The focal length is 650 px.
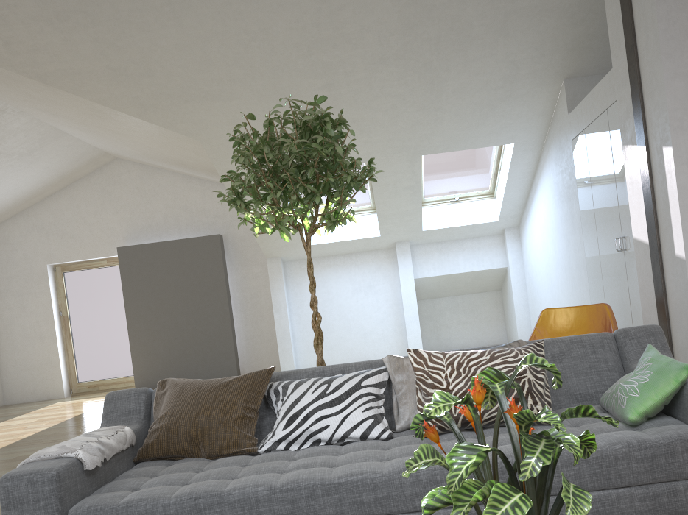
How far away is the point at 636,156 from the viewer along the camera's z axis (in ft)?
14.3

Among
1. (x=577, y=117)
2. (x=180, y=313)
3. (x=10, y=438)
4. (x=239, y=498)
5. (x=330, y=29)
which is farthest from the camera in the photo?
(x=180, y=313)

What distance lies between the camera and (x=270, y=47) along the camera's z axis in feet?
18.9

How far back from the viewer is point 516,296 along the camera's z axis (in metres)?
9.12

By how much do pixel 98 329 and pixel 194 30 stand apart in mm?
6723

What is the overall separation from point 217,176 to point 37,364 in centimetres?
432

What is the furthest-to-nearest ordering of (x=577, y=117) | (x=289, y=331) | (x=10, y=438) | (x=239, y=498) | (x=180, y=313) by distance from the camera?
1. (x=180, y=313)
2. (x=289, y=331)
3. (x=10, y=438)
4. (x=577, y=117)
5. (x=239, y=498)

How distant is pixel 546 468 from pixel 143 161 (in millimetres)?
9946

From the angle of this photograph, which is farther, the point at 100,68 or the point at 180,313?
the point at 180,313

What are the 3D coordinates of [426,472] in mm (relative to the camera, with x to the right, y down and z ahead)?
(262, 689, 2035)

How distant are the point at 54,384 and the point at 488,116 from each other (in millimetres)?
8022

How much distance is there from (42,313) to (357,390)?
9.45m

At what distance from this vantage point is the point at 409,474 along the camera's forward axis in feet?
4.14

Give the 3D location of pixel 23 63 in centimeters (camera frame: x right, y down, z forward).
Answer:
(-264, -159, 574)

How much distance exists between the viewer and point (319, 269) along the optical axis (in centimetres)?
955

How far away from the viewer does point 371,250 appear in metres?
9.49

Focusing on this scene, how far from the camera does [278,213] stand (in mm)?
3476

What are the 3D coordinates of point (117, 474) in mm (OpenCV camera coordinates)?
(-881, 845, 2547)

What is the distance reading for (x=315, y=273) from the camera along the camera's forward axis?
9.55m

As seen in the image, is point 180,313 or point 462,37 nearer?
point 462,37

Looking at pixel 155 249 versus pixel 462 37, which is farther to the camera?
pixel 155 249

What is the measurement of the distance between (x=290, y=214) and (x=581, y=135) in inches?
146

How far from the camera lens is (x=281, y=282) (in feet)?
30.9
